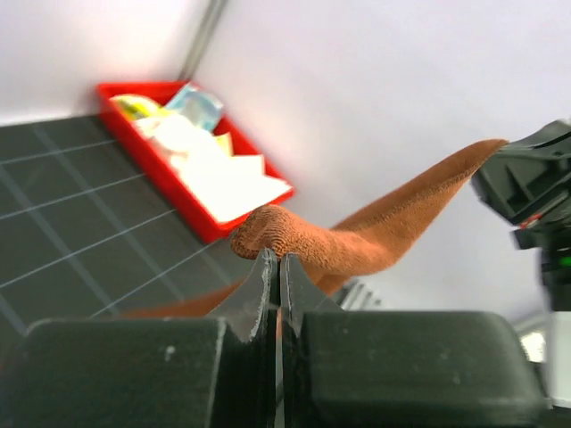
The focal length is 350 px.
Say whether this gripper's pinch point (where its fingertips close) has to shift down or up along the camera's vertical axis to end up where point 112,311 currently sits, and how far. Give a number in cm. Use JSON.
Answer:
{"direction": "down", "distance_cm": 13.2}

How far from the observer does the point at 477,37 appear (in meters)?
0.639

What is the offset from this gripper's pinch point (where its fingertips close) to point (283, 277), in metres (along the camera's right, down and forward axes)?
(0.002, 0.001, -0.038)

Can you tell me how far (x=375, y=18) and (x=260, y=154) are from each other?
1.384 ft

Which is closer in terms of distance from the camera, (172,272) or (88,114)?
(172,272)

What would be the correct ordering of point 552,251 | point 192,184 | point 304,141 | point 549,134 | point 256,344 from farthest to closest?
point 304,141 → point 192,184 → point 552,251 → point 549,134 → point 256,344

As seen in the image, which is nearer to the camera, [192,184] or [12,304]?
[12,304]

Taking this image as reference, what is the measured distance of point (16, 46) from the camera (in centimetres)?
58.5

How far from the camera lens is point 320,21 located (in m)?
0.760

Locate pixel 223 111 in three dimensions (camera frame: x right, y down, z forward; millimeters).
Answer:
(-173, -287, 963)

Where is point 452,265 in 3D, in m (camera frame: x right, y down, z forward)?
(0.388, 0.115, 0.812)

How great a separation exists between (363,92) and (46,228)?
2.186ft

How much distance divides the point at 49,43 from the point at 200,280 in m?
0.508

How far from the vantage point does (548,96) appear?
62.2cm

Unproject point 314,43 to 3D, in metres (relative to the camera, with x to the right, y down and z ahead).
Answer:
(0.063, -0.388, 0.783)

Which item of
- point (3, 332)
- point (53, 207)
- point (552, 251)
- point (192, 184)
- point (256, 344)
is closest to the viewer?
point (256, 344)

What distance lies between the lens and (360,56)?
0.746m

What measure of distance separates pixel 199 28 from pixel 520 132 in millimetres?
770

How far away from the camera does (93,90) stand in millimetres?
774

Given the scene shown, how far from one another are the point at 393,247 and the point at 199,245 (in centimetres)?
53.5

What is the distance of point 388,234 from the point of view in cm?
25.3

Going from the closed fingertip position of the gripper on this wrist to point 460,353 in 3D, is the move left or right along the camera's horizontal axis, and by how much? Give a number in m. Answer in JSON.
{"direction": "right", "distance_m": 0.019}

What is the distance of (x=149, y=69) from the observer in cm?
85.6

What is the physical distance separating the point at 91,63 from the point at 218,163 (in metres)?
0.327

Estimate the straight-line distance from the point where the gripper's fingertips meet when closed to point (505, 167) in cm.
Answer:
25.9

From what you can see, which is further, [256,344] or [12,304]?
[12,304]

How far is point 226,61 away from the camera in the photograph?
0.910 meters
